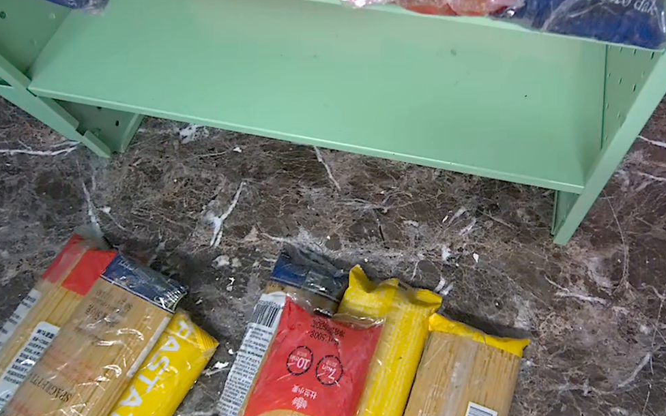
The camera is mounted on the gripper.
> Need to know if point (235, 354) is further from the camera than point (566, 77). Reply YES or NO.
YES
> Tell me which of point (192, 225) and point (237, 48) is more distant from the lens.
point (192, 225)
> What's the depth of point (226, 300) in this frame? [cm]
approx. 48.9 cm
> How far is point (149, 299) from where the picture was taken? [cm]
approx. 45.2 cm
> what depth is point (617, 195) at
[cm]
approx. 42.6 cm
> Judging from the image, how far is point (237, 48) from point (566, 77)? [cm]
approx. 29.4 cm
